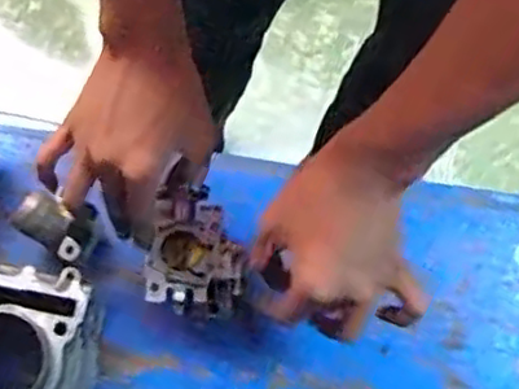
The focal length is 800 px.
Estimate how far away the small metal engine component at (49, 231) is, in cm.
62.7
